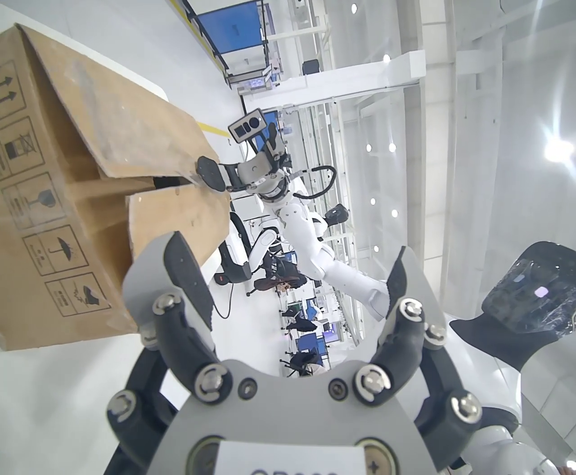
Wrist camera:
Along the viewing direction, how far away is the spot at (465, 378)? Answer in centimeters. Around 36.9 centimeters.
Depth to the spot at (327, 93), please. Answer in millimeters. Around 6044 millimeters.
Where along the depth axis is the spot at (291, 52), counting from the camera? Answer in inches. Around 236.0 inches.
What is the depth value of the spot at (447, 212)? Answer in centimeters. Around 691.5 centimeters.
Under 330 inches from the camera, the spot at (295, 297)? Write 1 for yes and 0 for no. 1
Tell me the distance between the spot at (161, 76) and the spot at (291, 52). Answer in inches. Around 228.9 inches.
